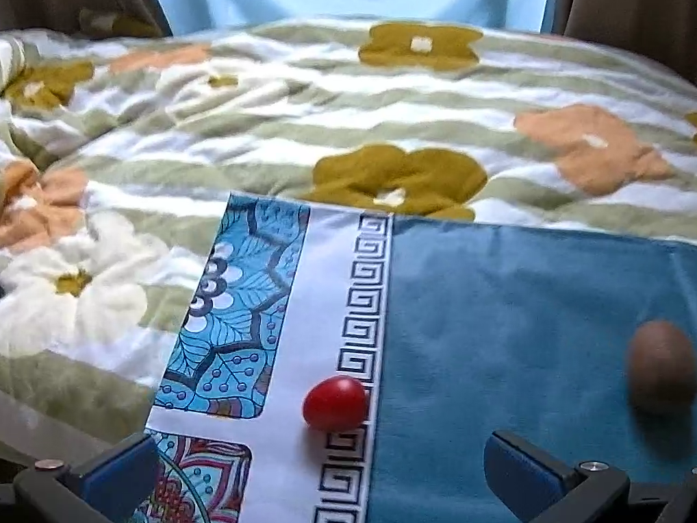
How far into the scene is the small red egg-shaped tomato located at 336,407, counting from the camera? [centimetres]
Depth: 25.8 cm.
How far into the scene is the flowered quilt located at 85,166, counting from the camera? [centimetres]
Depth: 80.6 cm.
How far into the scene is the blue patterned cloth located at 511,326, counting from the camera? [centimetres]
Depth: 30.7 cm.
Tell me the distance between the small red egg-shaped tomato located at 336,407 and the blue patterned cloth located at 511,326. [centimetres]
Straight line: 12.8 cm.
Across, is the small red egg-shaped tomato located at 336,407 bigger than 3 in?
No
